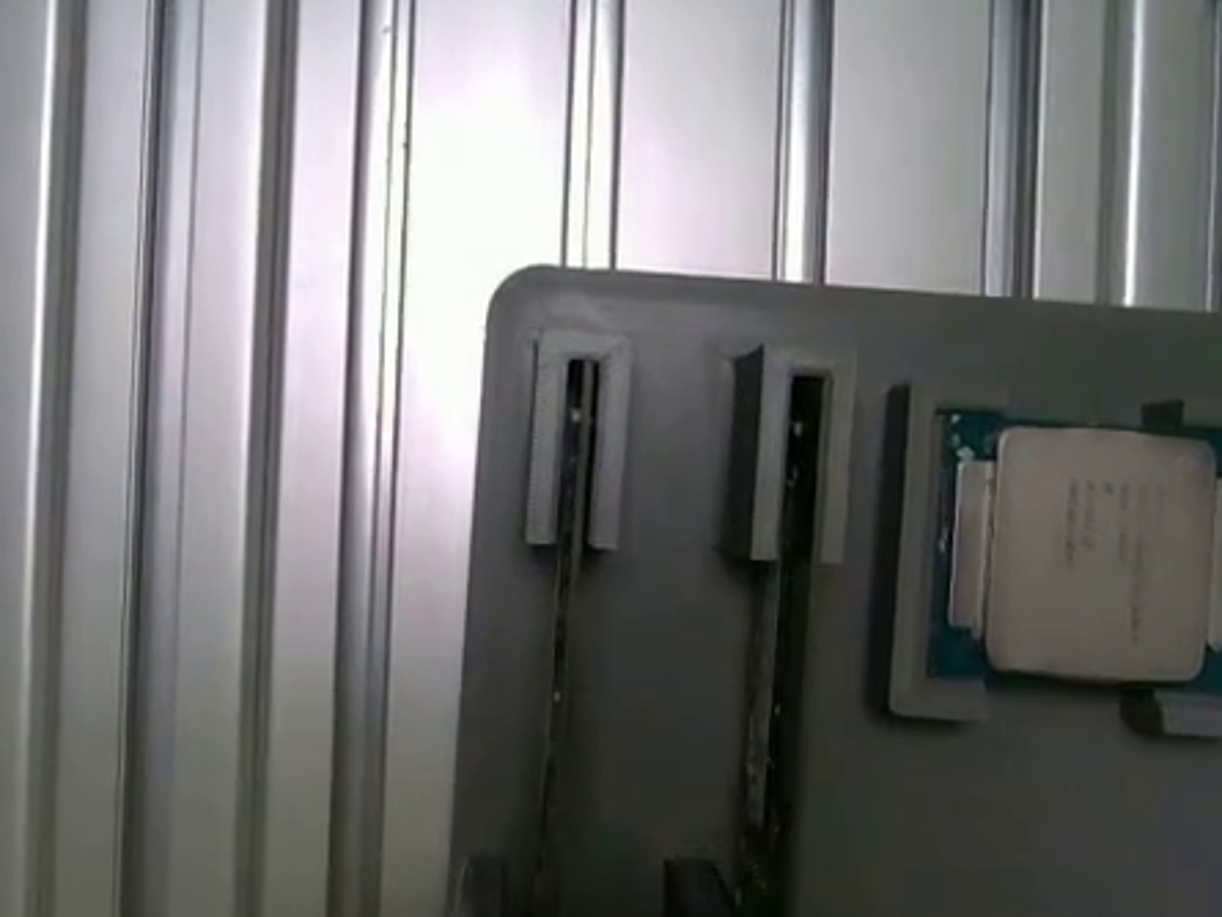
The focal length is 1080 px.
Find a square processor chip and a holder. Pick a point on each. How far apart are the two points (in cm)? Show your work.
Square processor chip: at (1094, 550), depth ≈ 18.0 cm
Holder: at (671, 720), depth ≈ 19.3 cm
Gap across the image ≈ 7.6 cm
Depth gap = 19.3 - 18.0 = 1.3 cm
Total distance = sqrt(gap across the image^2 + depth gap^2) = sqrt(7.6^2 + 1.3^2) = 7.7 cm
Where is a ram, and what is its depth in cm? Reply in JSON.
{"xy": [572, 638], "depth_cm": 19.3}
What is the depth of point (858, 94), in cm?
20.5
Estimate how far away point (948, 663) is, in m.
0.184
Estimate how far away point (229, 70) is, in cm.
20.7
